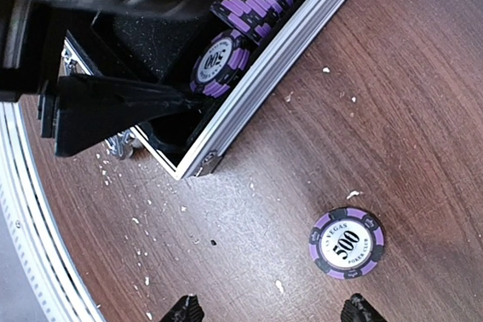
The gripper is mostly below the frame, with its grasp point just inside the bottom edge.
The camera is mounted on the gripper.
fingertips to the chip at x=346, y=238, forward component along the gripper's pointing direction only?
About 51 mm.

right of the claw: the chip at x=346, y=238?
yes

